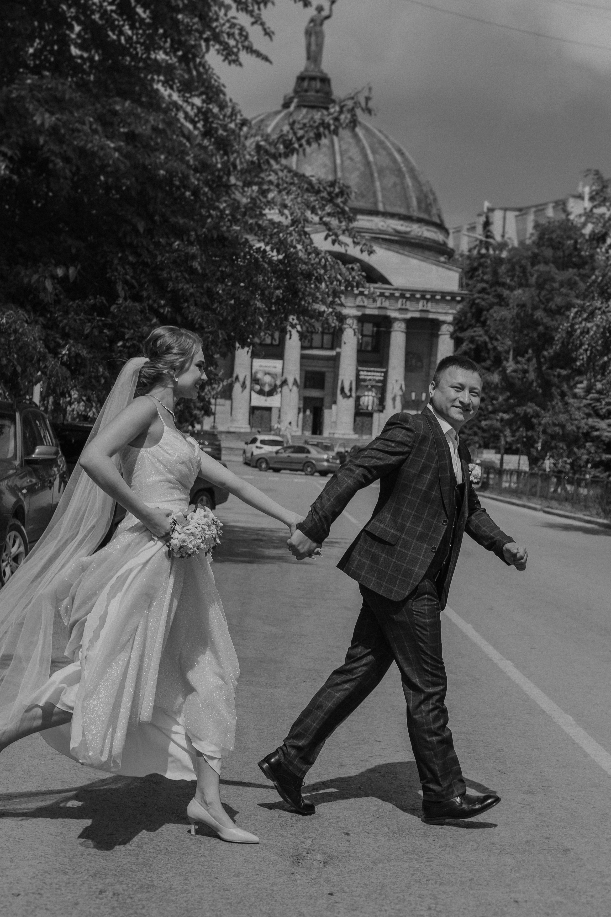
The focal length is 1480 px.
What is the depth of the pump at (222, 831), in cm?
498.7
